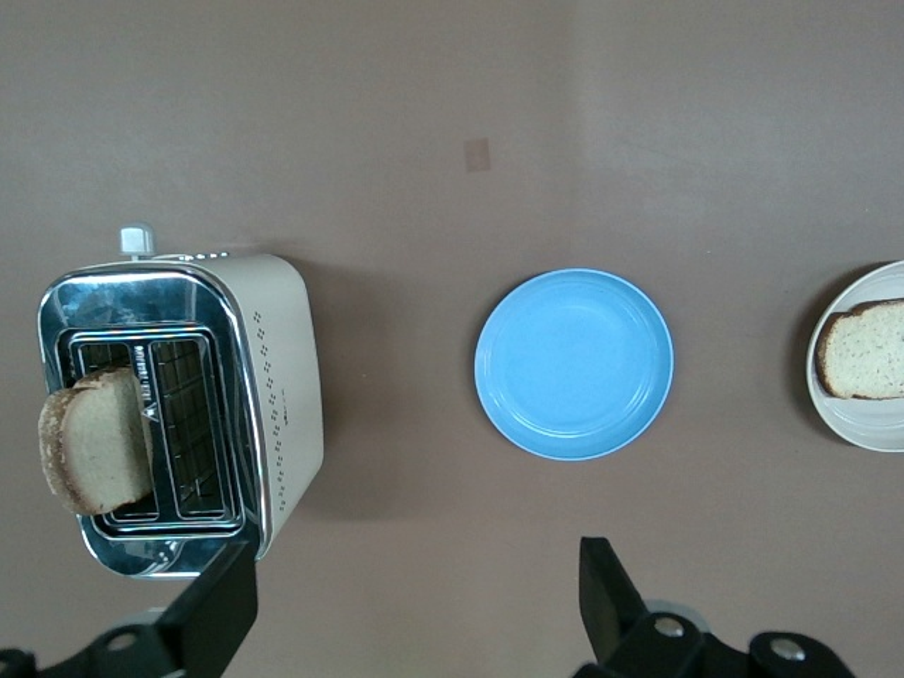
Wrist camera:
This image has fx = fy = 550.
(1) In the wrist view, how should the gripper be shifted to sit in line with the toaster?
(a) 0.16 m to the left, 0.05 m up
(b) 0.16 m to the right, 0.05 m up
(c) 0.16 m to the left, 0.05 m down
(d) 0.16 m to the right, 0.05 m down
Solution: (a) 0.16 m to the left, 0.05 m up
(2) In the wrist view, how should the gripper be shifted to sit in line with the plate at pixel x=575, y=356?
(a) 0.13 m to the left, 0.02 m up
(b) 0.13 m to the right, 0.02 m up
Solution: (b) 0.13 m to the right, 0.02 m up
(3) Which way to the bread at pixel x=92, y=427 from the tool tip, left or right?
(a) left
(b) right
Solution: (a) left
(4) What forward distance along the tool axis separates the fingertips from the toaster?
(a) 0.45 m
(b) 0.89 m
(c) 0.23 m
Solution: (c) 0.23 m
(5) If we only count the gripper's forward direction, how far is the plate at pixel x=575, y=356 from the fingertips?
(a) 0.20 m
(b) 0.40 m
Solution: (b) 0.40 m
